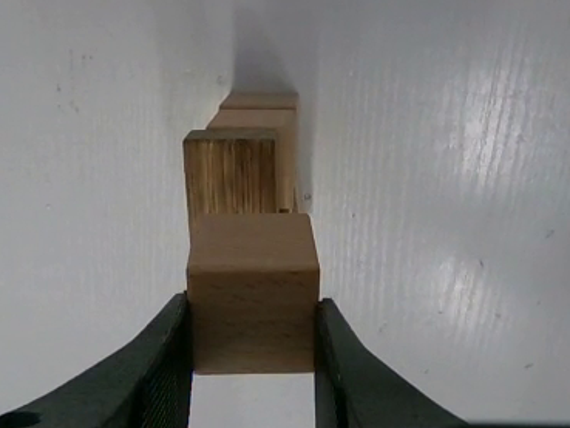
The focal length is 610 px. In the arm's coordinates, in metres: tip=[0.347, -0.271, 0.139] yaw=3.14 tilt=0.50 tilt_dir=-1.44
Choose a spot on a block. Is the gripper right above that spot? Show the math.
Block: pixel (254, 269)
Where the gripper would land: (256, 307)
Gap right in the picture ~ 0.002 m
Gap up in the picture ~ 0.015 m
Picture right, in the arm's axes = (cos(yaw), sin(yaw)) = (cos(3.14), sin(3.14)) = (-1.000, 0.002)
Picture up, in the arm's axes = (-sin(yaw), cos(yaw)) = (-0.002, -1.000)
Move = gap right * picture right + gap up * picture up = 0.002 * (-1.000, 0.002) + 0.015 * (-0.002, -1.000) = (-0.002, -0.015) m
New position = tip + move = (0.347, -0.271) + (-0.002, -0.015) = (0.345, -0.286) m
Length of the move = sqrt((-0.002)**2 + (-0.015)**2) = 0.015 m
Lined up (within 0.02 m)? 0.015 < 0.02, so yes
